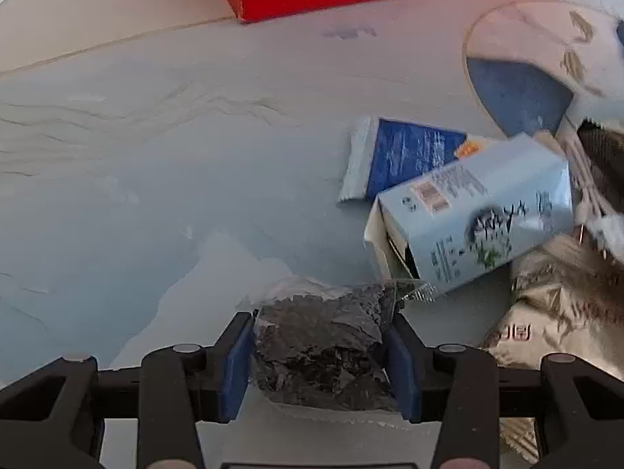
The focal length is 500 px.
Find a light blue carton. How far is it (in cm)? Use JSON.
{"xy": [463, 219], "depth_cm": 17.0}
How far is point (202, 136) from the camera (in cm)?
24.4
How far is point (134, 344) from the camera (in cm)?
17.6
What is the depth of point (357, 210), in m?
0.219
